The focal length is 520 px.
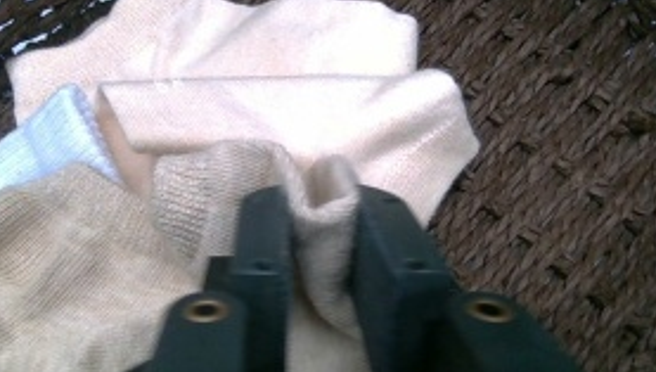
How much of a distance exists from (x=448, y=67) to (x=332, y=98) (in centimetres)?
5.8

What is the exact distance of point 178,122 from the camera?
0.123 metres

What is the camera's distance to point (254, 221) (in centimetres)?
8.3

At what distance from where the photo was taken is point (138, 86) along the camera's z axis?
0.418ft

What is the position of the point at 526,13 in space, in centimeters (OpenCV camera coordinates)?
(6.6, -5.8, 18.2)

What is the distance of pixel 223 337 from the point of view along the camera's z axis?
63 millimetres

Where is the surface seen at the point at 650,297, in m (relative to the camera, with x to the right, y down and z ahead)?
(0.085, 0.030, 0.146)

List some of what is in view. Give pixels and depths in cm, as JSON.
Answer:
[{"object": "pale peach sock", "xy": [285, 105], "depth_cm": 12.8}, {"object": "tan ribbed-knit sock", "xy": [34, 283], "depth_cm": 10.8}]

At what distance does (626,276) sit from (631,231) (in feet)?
0.045

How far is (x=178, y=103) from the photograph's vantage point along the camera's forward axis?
0.410ft

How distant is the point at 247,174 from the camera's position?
0.088 metres

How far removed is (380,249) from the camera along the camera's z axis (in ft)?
0.270

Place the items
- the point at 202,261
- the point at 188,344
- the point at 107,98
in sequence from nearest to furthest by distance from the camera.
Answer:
1. the point at 188,344
2. the point at 202,261
3. the point at 107,98

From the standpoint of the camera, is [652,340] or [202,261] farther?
[652,340]

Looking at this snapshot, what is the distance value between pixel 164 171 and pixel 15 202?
4.7 centimetres

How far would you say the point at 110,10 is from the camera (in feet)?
0.516

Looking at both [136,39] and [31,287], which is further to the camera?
[136,39]
